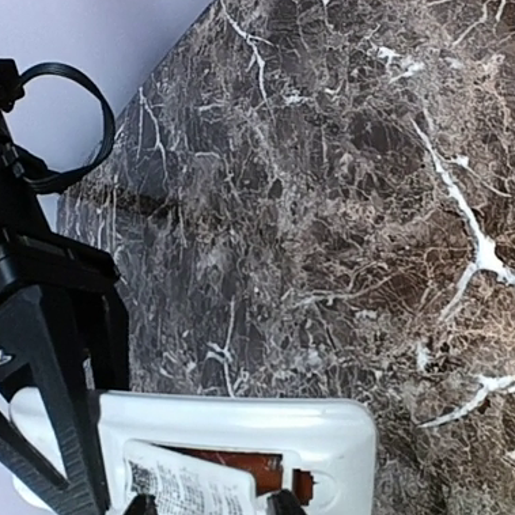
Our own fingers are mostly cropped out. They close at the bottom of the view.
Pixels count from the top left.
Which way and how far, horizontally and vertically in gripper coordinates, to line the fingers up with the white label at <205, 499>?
left: 0.1cm and down: 2.4cm

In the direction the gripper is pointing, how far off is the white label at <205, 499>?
2.1cm

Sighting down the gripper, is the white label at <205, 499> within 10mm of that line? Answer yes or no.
no

